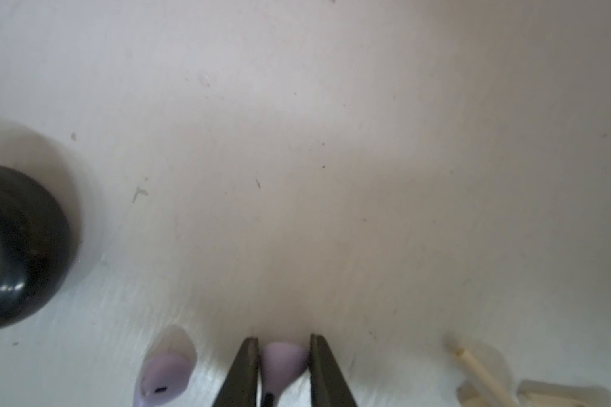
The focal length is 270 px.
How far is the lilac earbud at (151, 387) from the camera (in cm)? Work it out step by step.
Actual size ≈ 1.3 cm
Edge pixels: (138, 375), (166, 402)
Size in pixels = √((166 - 138)² + (402 - 375)²) = 39 px
Distance from the camera = focal length × actual size / size in pixels = 270 × 1.3 / 39 = 9.0 cm
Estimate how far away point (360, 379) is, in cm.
9.9
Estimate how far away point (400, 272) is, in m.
0.09
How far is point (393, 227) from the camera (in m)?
0.09
